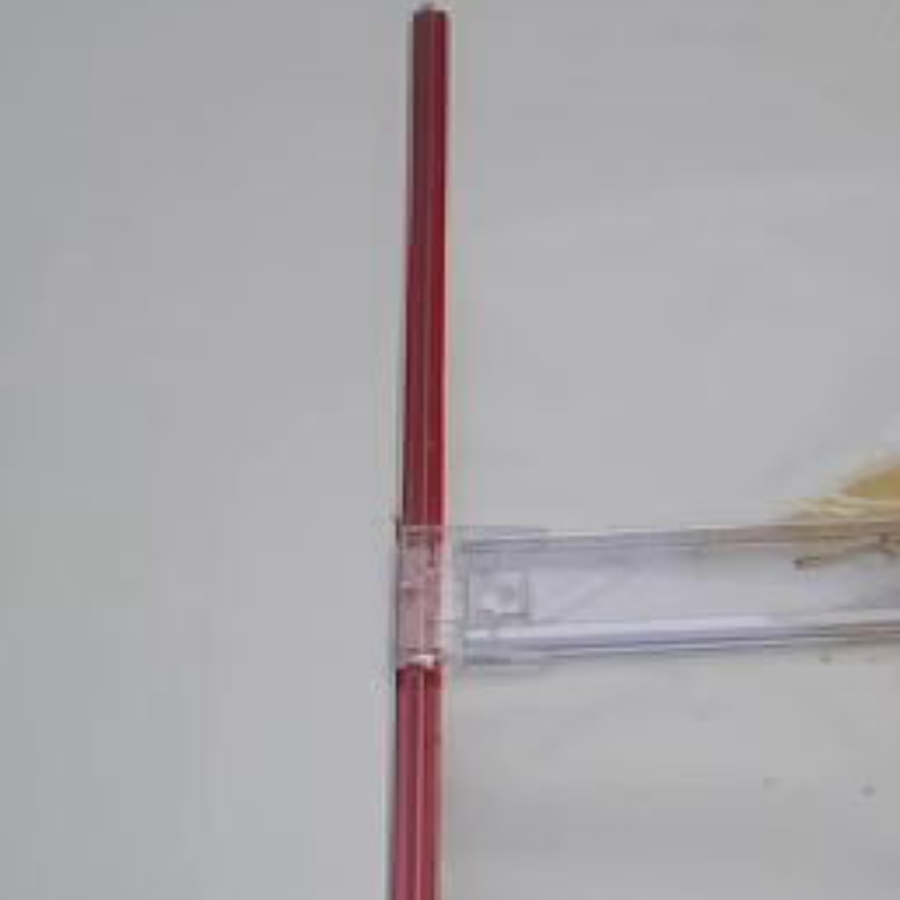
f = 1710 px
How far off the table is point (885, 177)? ~0.0 centimeters
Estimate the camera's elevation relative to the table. ~32.7 centimeters
